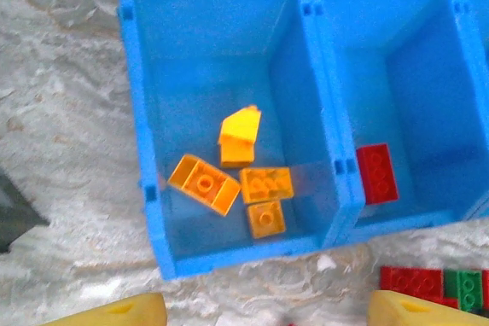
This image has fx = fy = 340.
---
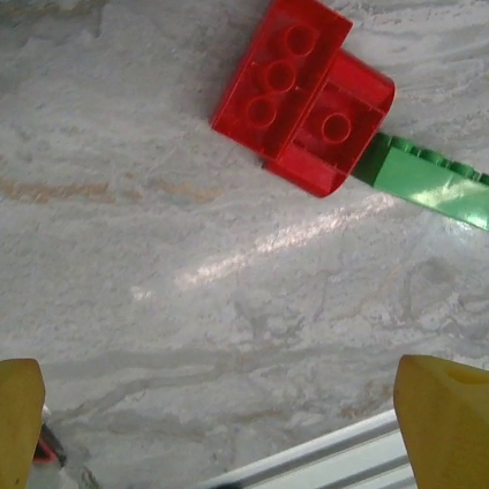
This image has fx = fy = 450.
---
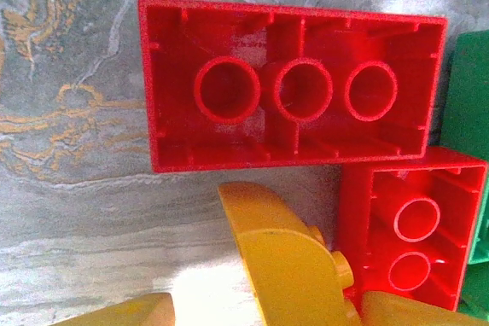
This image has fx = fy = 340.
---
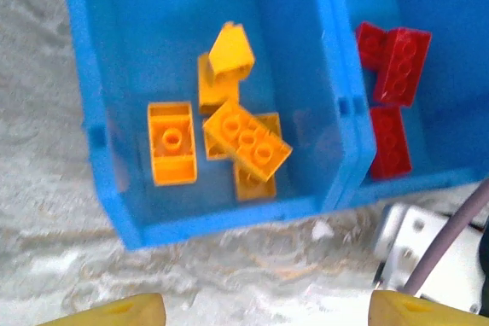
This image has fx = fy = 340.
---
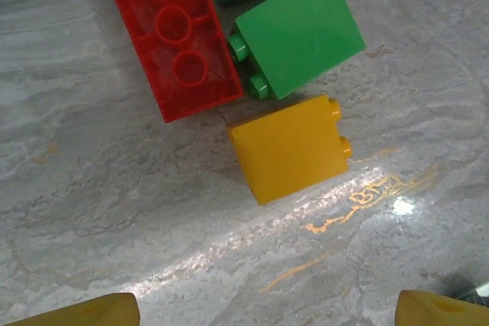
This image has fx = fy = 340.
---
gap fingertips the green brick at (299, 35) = 9 cm.
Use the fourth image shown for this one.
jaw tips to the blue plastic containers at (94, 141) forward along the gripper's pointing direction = 10 cm.
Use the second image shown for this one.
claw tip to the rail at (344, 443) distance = 22 cm.
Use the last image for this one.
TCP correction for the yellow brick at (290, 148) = Right 1 cm / up 3 cm.
